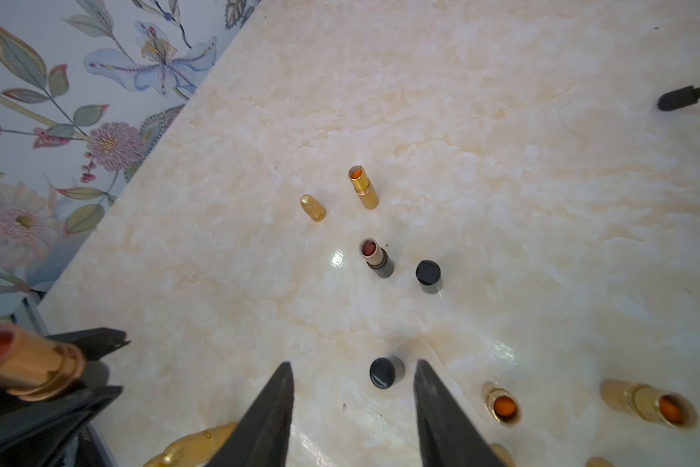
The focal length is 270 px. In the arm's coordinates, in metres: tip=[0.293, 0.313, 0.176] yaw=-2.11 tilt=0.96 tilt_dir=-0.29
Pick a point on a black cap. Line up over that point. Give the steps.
Black cap: pixel (381, 369)
Spot straight below the gripper: (416, 373)
Offset right in the picture ≈ -0.018 m
Offset up in the picture ≈ 0.003 m
Picture right, in the arm's axes = (cos(yaw), sin(yaw)) = (cos(-2.11), sin(-2.11)) = (-0.513, -0.858)
Picture up, in the arm's axes = (-sin(yaw), cos(yaw)) = (0.858, -0.513)
Move = offset right * picture right + offset up * picture up = -0.018 * (-0.513, -0.858) + 0.003 * (0.858, -0.513) = (0.012, 0.014) m
Goal = tip + move = (0.293, 0.313) + (0.012, 0.014) = (0.305, 0.327) m
Length of the move = sqrt(0.012^2 + 0.014^2) = 0.018 m
Lined up before the move (within 0.02 m)? 0.018 < 0.02, so yes
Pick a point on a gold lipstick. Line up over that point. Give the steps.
Gold lipstick: pixel (363, 185)
Spot straight below the gripper: (416, 373)
Offset right in the picture ≈ -0.031 m
Offset up in the picture ≈ 0.156 m
Picture right, in the arm's axes = (cos(yaw), sin(yaw)) = (cos(-2.11), sin(-2.11)) = (-0.513, -0.858)
Picture up, in the arm's axes = (-sin(yaw), cos(yaw)) = (0.858, -0.513)
Move = offset right * picture right + offset up * picture up = -0.031 * (-0.513, -0.858) + 0.156 * (0.858, -0.513) = (0.150, -0.053) m
Goal = tip + move = (0.293, 0.313) + (0.150, -0.053) = (0.443, 0.260) m
Length of the move = sqrt(0.150^2 + (-0.053)^2) = 0.159 m
Lined up before the move (within 0.02 m)? 0.159 >= 0.02, so no
